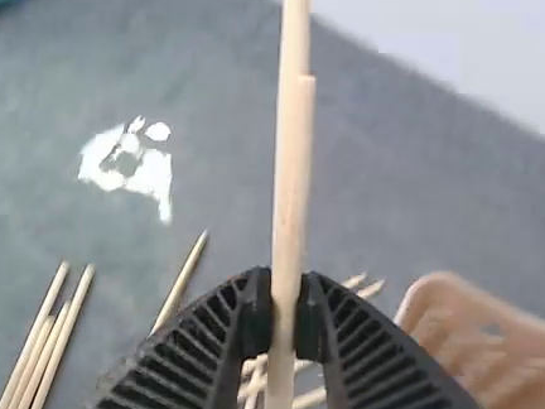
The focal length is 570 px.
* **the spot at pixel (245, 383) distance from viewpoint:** 363 mm
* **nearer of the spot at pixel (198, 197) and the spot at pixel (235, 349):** the spot at pixel (235, 349)
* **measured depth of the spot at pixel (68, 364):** 372 mm
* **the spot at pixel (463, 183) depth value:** 435 mm
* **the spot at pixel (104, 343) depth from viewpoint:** 379 mm
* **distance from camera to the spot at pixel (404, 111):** 472 mm
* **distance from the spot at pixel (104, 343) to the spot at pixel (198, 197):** 120 mm
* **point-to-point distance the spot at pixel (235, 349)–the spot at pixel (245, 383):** 268 mm
